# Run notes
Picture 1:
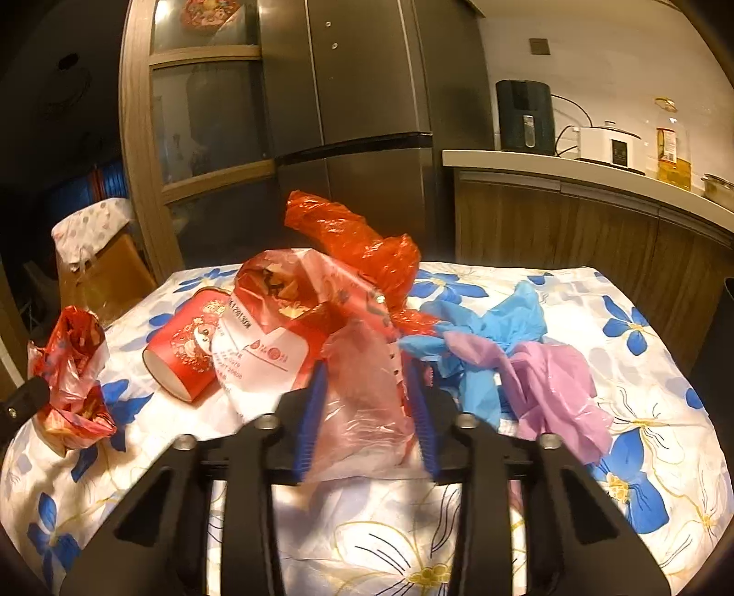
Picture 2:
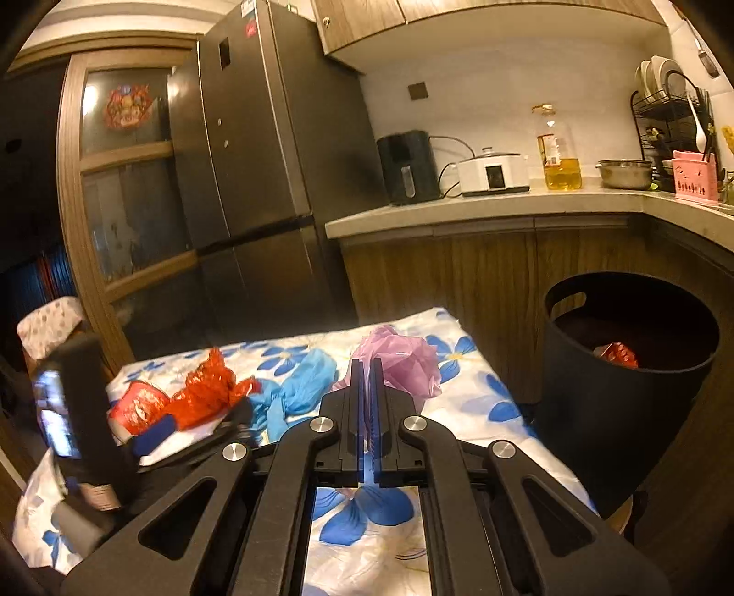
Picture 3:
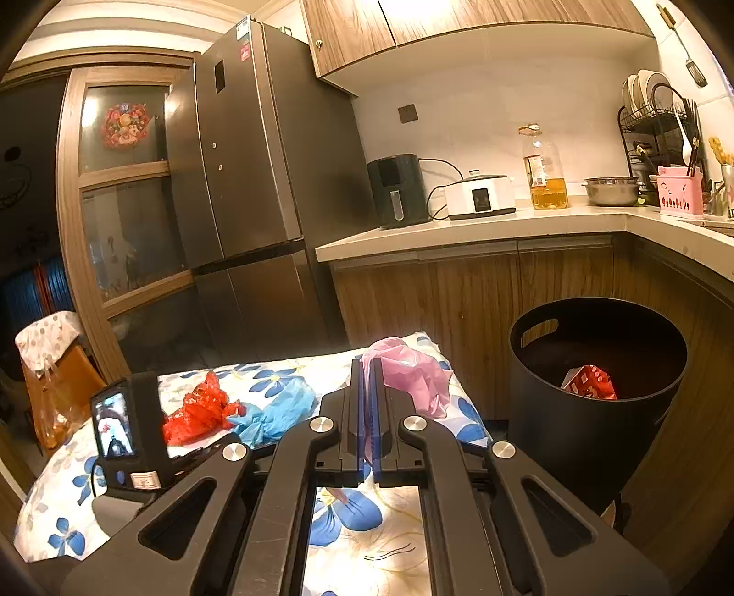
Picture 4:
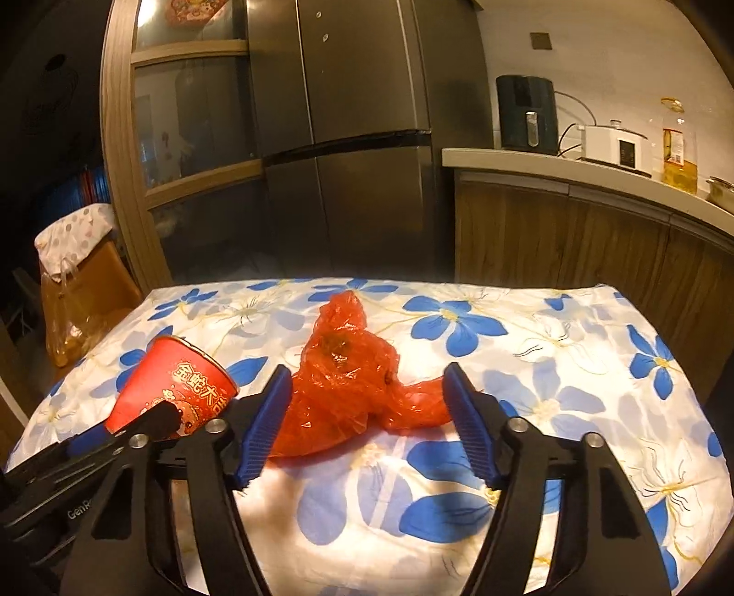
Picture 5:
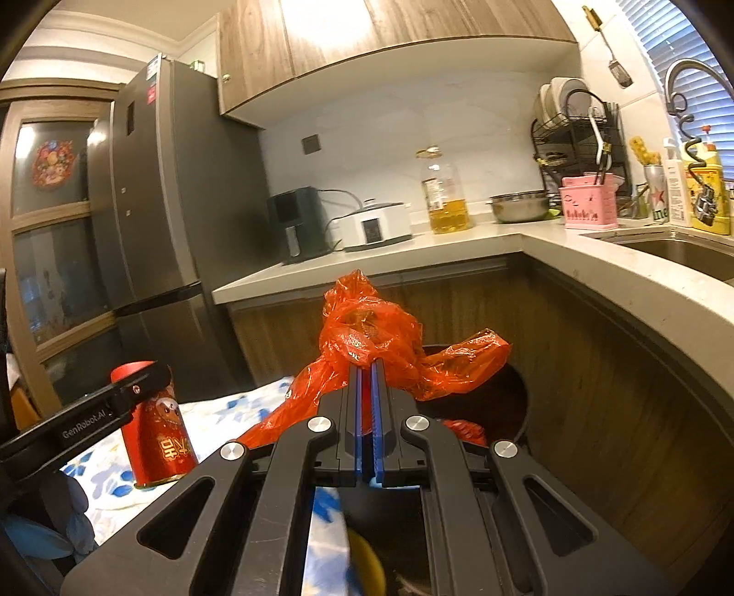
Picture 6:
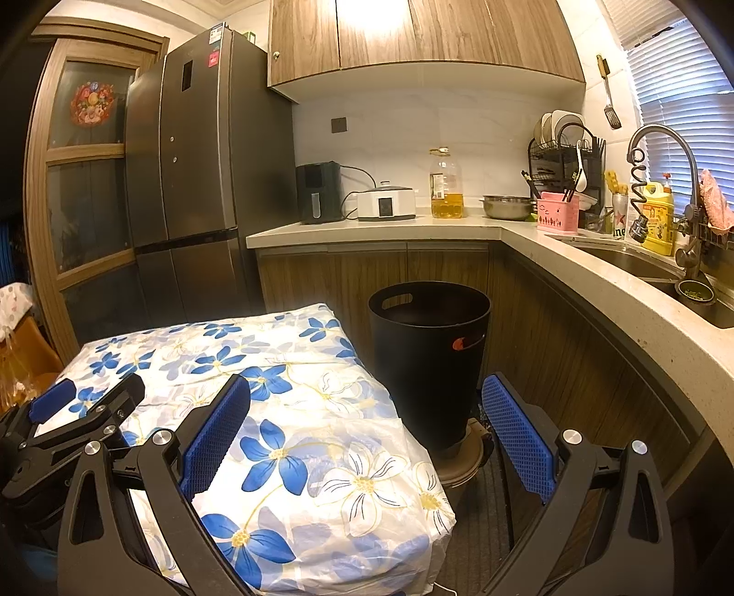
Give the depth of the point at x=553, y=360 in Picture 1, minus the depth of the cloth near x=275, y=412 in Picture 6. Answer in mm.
-224 millimetres
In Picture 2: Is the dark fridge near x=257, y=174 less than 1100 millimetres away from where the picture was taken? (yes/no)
Yes
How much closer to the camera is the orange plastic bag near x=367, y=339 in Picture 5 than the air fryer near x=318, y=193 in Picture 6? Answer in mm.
1122 millimetres
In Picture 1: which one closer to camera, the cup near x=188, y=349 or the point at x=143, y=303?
The cup near x=188, y=349
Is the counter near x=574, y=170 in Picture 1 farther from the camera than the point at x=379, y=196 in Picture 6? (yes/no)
No
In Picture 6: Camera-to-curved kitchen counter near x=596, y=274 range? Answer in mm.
312 millimetres
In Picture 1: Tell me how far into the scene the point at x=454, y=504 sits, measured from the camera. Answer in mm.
104 millimetres
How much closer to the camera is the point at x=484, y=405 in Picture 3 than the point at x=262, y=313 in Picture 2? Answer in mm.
170 millimetres
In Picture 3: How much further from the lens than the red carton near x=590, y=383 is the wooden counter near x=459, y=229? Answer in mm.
429 millimetres
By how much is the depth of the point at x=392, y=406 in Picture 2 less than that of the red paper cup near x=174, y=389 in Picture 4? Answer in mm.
36 millimetres
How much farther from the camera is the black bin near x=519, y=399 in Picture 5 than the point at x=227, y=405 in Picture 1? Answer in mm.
66 millimetres
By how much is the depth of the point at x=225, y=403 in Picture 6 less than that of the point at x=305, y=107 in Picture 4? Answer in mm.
635 millimetres
